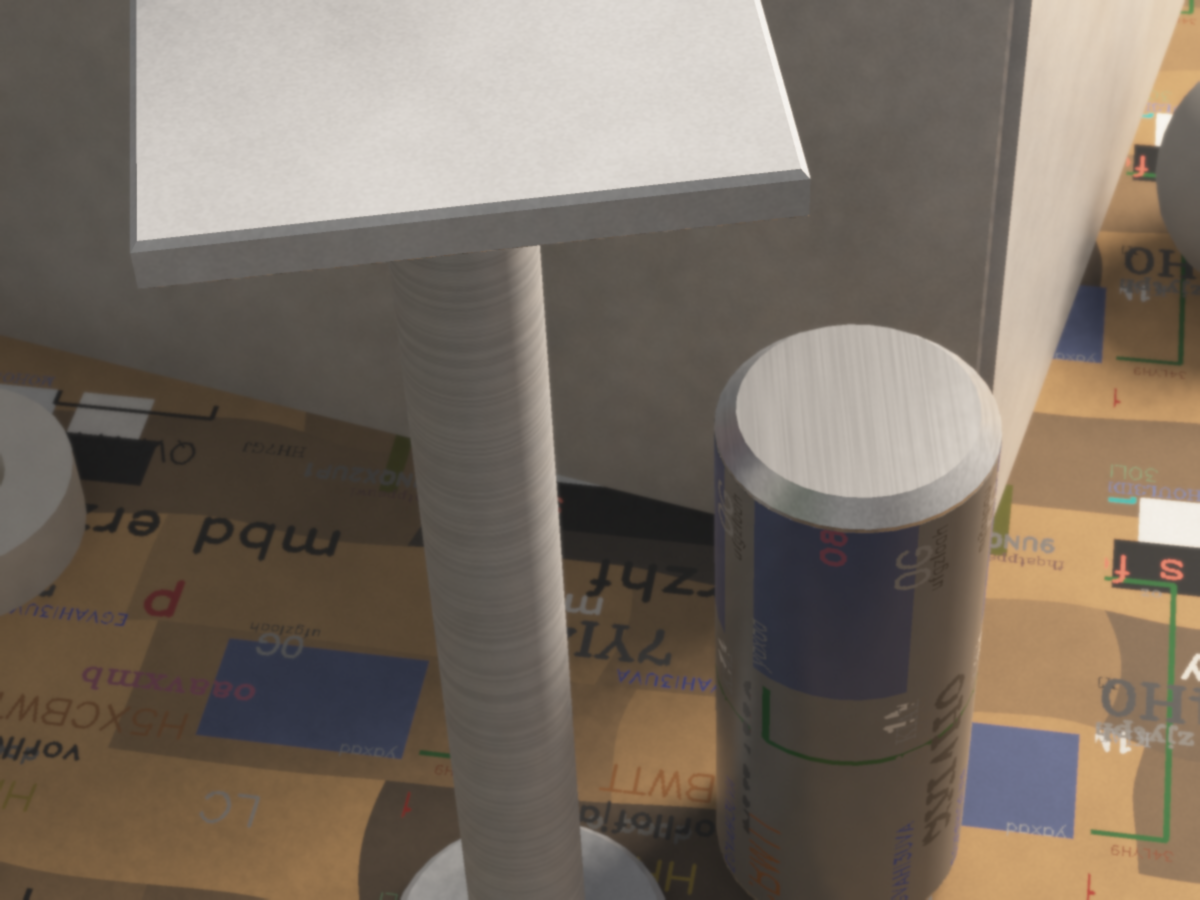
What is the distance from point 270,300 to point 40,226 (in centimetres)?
6.4

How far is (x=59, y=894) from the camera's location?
0.576m

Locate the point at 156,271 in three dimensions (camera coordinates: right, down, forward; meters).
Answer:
(-0.055, -0.022, 0.329)

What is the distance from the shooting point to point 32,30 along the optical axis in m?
0.616

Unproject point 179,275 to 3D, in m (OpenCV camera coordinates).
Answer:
(-0.053, -0.022, 0.330)

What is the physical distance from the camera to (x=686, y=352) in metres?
0.612

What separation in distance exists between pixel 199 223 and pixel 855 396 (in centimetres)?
18.6

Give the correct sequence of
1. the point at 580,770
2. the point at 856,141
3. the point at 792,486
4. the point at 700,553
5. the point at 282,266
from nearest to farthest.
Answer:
the point at 282,266
the point at 792,486
the point at 856,141
the point at 580,770
the point at 700,553

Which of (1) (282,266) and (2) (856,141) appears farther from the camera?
(2) (856,141)

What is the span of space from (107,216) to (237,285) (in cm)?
3.7

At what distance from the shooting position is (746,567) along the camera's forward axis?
49.1 centimetres

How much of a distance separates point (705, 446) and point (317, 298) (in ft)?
0.336

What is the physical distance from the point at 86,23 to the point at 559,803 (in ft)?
0.732

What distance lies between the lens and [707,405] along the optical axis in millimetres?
622

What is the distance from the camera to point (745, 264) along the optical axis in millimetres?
585

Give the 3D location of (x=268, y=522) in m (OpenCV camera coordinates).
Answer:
(-0.082, 0.018, 0.652)

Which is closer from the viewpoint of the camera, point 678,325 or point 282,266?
point 282,266

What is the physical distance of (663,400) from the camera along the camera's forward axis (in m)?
0.626

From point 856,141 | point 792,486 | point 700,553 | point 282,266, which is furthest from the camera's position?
point 700,553

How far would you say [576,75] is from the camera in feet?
1.136

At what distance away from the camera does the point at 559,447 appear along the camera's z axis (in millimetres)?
652

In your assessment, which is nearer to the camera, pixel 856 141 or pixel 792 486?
pixel 792 486

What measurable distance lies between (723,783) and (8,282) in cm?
25.2
